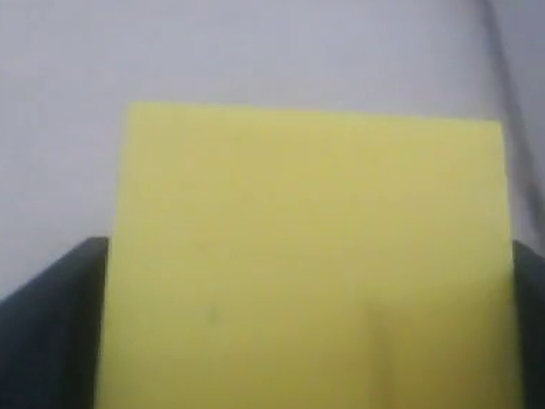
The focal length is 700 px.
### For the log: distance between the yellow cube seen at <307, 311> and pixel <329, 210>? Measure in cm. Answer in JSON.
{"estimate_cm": 1.5}

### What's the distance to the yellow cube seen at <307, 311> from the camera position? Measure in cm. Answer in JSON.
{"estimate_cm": 10.1}

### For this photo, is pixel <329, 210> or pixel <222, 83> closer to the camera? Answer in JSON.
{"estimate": "pixel <329, 210>"}

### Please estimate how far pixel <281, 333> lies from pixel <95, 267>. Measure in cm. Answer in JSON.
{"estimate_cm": 2.9}

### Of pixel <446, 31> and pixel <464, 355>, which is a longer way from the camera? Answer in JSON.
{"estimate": "pixel <446, 31>"}

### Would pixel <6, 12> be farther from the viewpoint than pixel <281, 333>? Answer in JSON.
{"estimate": true}

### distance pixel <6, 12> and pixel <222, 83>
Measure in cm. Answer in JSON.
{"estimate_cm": 6.0}

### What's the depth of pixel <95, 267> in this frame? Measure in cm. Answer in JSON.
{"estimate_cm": 10.7}

